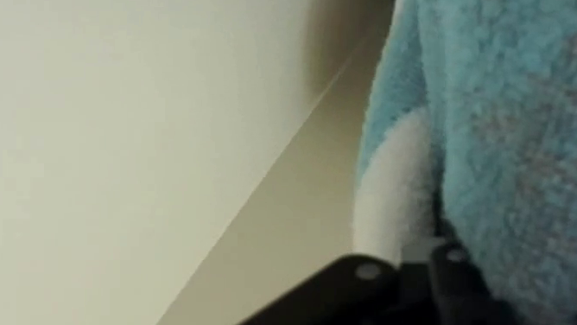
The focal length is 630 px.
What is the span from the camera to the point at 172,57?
77.8 centimetres

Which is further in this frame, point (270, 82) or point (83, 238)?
point (270, 82)

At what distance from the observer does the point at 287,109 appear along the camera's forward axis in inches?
43.89

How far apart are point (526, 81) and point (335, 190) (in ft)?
3.153

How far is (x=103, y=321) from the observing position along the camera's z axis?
0.752m

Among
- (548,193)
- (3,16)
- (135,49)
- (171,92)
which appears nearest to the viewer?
(548,193)

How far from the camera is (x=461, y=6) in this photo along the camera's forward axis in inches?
4.19

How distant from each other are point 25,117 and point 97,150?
103mm

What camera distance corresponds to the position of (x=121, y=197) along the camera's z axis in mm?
738

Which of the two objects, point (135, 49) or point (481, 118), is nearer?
point (481, 118)

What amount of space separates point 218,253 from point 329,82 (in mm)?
473

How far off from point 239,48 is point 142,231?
298mm

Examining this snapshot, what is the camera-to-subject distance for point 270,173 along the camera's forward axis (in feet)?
3.592

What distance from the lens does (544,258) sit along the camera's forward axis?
0.107 metres

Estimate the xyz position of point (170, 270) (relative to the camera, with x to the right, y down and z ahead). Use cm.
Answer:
(-15.4, 14.3, 86.4)

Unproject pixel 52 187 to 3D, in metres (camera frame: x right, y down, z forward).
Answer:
(-0.223, 0.025, 0.638)

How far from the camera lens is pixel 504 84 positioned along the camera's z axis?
0.103 meters

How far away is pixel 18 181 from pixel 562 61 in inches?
22.71

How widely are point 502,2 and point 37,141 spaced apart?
573 mm

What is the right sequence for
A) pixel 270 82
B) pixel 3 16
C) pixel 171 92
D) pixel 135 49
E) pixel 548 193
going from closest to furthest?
pixel 548 193, pixel 3 16, pixel 135 49, pixel 171 92, pixel 270 82

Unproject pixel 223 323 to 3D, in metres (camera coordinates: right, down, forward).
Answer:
(-0.086, 0.217, 0.865)

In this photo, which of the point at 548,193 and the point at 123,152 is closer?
the point at 548,193

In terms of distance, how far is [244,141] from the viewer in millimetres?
987
